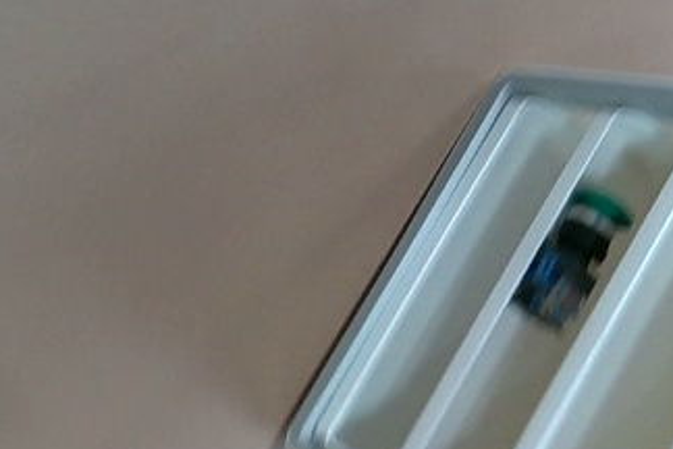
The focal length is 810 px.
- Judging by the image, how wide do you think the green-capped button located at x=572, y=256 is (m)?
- 0.032 m wide.
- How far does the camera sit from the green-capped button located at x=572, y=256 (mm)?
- The green-capped button located at x=572, y=256 sits about 445 mm away.
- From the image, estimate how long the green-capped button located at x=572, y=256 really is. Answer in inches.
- Around 3.1 in long.
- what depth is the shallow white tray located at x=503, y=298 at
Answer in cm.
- Approximately 45.4 cm.
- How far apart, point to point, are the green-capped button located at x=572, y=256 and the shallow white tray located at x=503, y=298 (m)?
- Best guess: 0.043 m.
